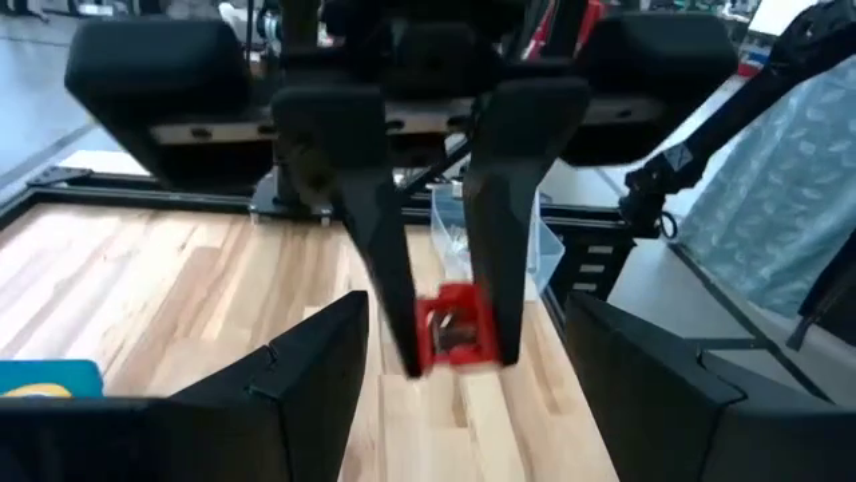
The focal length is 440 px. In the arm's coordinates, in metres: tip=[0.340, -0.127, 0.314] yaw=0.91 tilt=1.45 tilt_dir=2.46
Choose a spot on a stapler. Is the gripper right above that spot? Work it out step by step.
Stapler: pixel (454, 328)
Spot straight below the gripper: (464, 347)
Offset right in the image: about -0.003 m
Offset up in the image: about 0.004 m
Image right, in the arm's axes = (cos(yaw), sin(yaw)) = (cos(0.91), sin(0.91)) = (0.614, 0.790)
Image up, in the arm's axes = (-sin(yaw), cos(yaw)) = (-0.790, 0.614)
Move = offset right * image right + offset up * image up = -0.003 * (0.614, 0.790) + 0.004 * (-0.790, 0.614) = (-0.005, 0.000) m
Target = tip + move = (0.340, -0.127) + (-0.005, 0.000) = (0.335, -0.127) m
Length of the move = sqrt((-0.005)^2 + 0.000^2) = 0.005 m
Lined up (within 0.02 m)? 0.005 < 0.02, so yes
